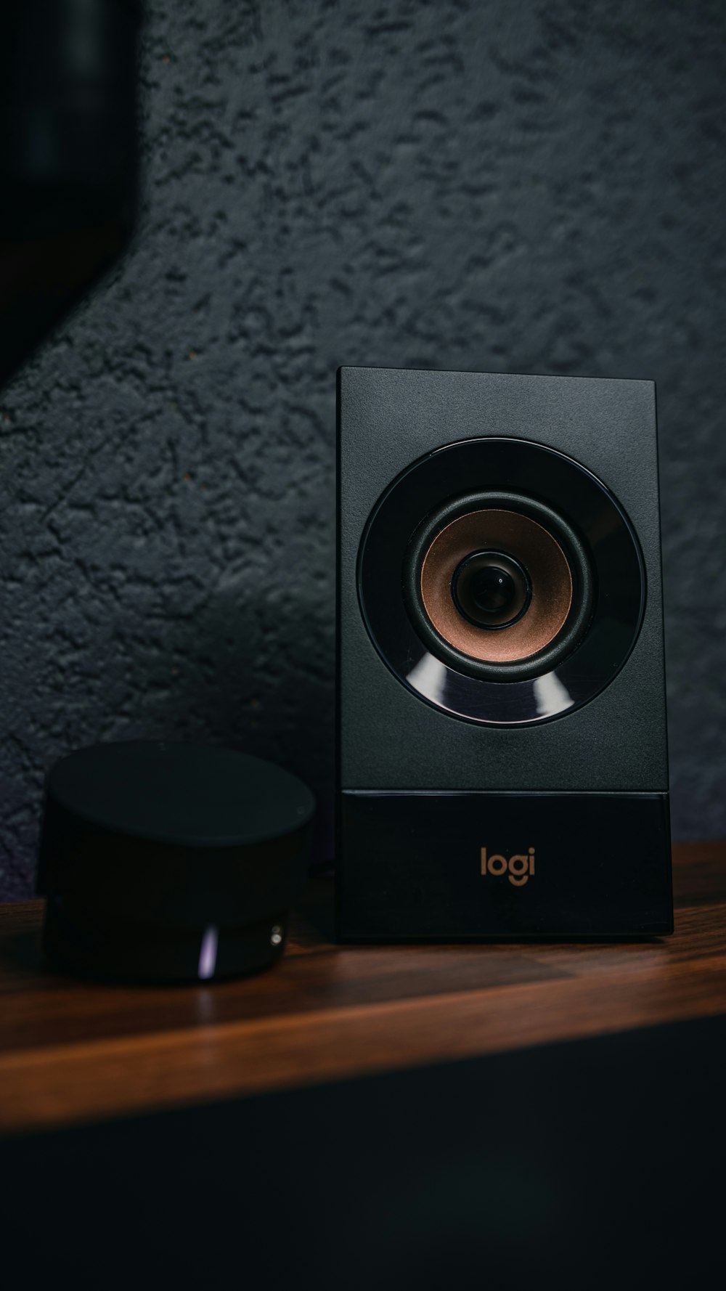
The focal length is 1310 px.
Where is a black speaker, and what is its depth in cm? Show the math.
Position in the image: (500, 658)
Opposite edges: (492, 376), (508, 934)
Apparent size = sqrt((508 - 492)^2 + (934 - 376)^2) = 558 px
Real size ≈ 17.7 cm
Depth = focal length * real size / apparent size = 1310 * 17.7 / 558 = 41.6 cm
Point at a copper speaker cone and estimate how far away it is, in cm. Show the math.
Position in the image: (538, 572)
Opposite edges: (454, 520), (543, 648)
Apparent size = sqrt((543 - 454)^2 + (648 - 520)^2) = 156 px
Real size ≈ 5.1 cm
Depth = focal length * real size / apparent size = 1310 * 5.1 / 156 = 42.8 cm
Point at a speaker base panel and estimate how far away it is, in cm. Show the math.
Position in the image: (503, 865)
Opposite edges: (340, 865), (668, 865)
Apparent size = 668 - 340 = 328 px
Real size ≈ 10.1 cm
Depth = focal length * real size / apparent size = 1310 * 10.1 / 328 = 40.3 cm
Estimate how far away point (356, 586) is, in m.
0.413
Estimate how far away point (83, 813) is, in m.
0.350
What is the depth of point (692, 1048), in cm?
33.3
